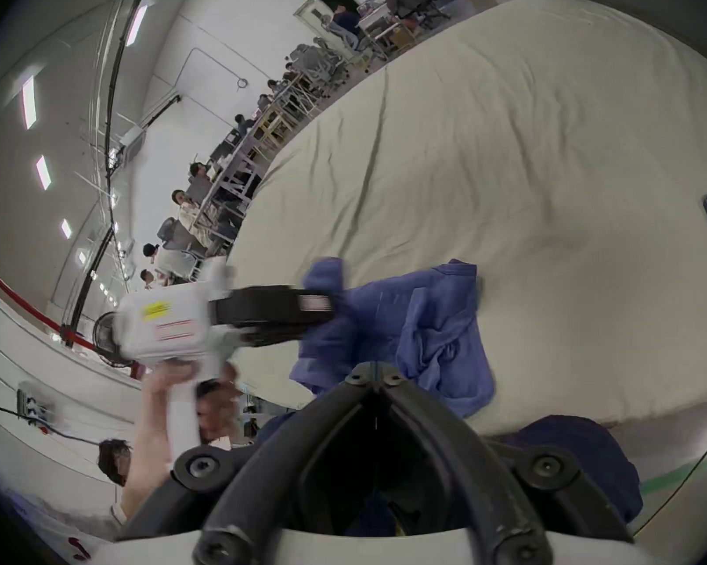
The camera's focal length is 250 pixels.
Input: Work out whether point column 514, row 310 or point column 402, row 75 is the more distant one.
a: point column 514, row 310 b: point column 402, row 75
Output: b: point column 402, row 75
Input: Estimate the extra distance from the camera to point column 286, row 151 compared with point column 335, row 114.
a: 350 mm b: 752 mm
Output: a: 350 mm
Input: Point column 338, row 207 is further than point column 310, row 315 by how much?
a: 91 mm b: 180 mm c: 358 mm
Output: c: 358 mm
